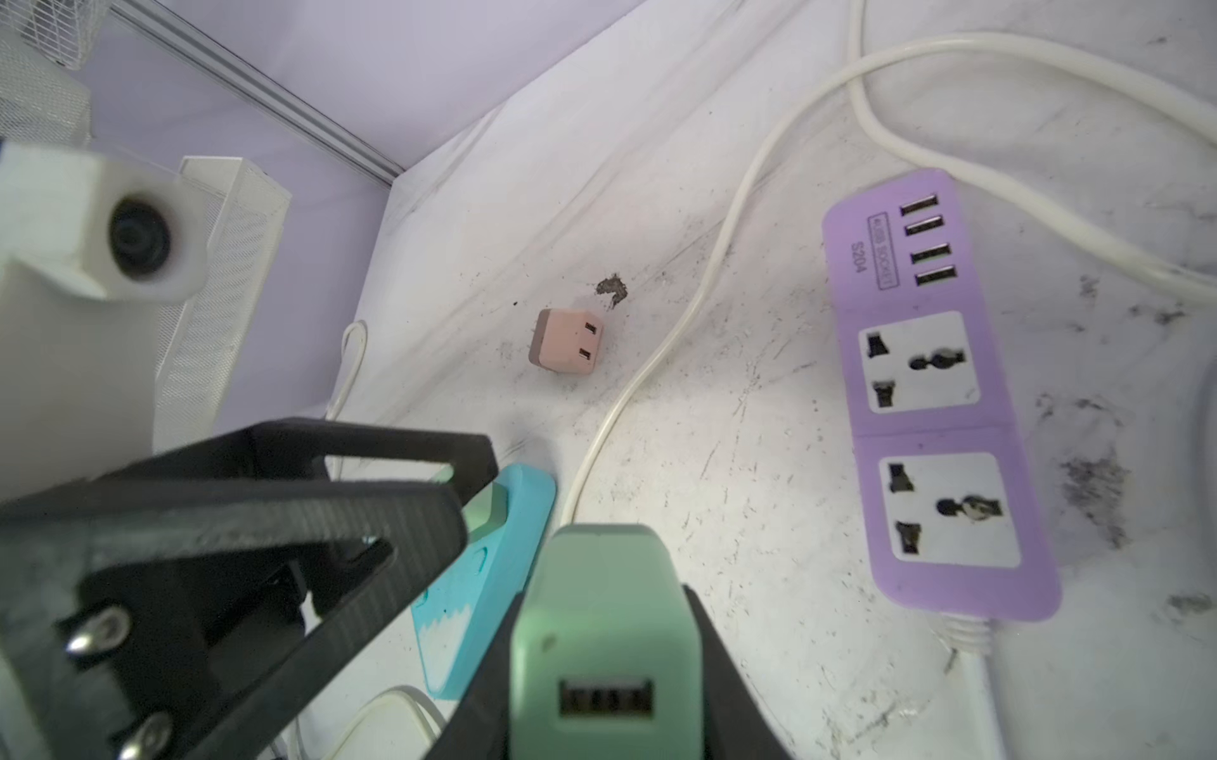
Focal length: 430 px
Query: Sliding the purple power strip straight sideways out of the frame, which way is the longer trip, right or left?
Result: Left
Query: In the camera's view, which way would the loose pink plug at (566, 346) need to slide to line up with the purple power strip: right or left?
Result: Right
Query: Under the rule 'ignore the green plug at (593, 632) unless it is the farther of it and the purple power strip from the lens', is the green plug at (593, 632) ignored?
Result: Yes
